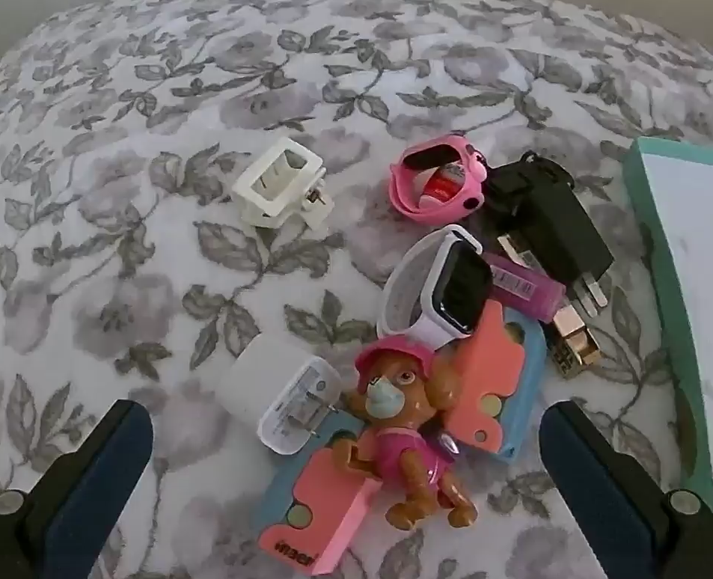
Prompt: how far the spot at pixel (x=3, y=313) from the spot at pixel (x=126, y=219)
(Unit: inches) Return JSON.
Response: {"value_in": 4.6}

Prompt: Give me the depth of the spot at pixel (x=580, y=173). (Unit: inches) Return JSON.
Response: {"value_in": 10.9}

Prompt: Depth to the spot at pixel (x=126, y=219), please. (Unit: inches) Return JSON.
Response: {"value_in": 11.2}

